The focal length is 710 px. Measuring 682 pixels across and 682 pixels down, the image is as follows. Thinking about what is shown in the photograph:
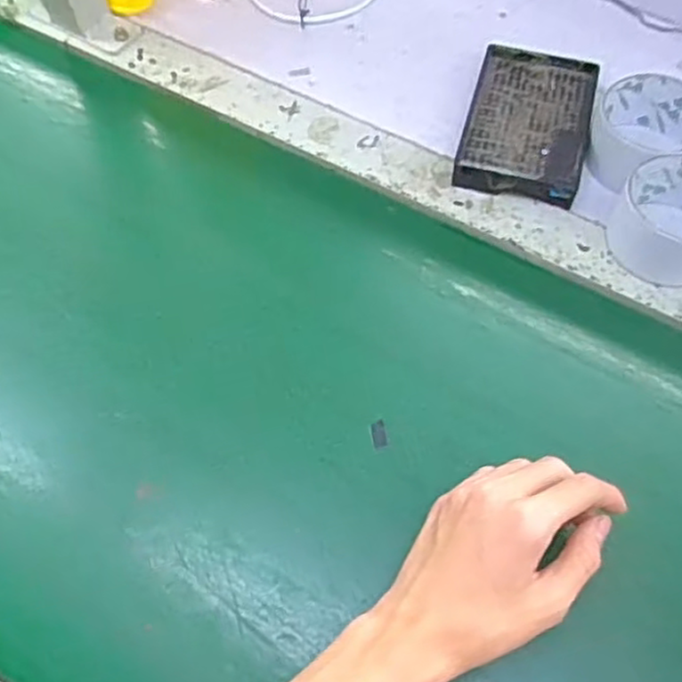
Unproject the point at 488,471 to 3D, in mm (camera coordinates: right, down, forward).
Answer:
(83, 74, 394)

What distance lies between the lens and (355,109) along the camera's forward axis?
0.588 m

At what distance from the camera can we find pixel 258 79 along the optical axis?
1.977 feet

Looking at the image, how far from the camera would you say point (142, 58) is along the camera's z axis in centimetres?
61.7

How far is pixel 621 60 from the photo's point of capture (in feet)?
1.979

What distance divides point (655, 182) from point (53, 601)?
1.578 feet

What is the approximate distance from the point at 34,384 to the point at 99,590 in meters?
0.150

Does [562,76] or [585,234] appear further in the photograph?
[562,76]

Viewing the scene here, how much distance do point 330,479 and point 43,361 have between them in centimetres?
21.0

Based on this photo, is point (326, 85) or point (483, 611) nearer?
point (483, 611)

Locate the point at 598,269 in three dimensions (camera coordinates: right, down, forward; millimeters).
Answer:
(181, -49, 501)

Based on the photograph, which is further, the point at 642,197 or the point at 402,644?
the point at 642,197

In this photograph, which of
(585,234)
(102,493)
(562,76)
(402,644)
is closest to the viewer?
(402,644)

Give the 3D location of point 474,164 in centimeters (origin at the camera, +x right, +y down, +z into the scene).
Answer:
(9.8, -12.8, 53.3)

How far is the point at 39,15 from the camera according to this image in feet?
2.116

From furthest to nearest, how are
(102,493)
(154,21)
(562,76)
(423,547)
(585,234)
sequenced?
(154,21)
(562,76)
(585,234)
(102,493)
(423,547)

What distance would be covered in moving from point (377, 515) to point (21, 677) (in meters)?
0.212

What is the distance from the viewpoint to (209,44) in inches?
24.63

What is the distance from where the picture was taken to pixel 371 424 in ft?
1.460

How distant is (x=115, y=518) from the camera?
0.416 meters

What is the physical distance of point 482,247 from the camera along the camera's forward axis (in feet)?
1.697

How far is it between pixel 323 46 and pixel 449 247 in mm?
228

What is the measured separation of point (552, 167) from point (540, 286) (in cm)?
9.3
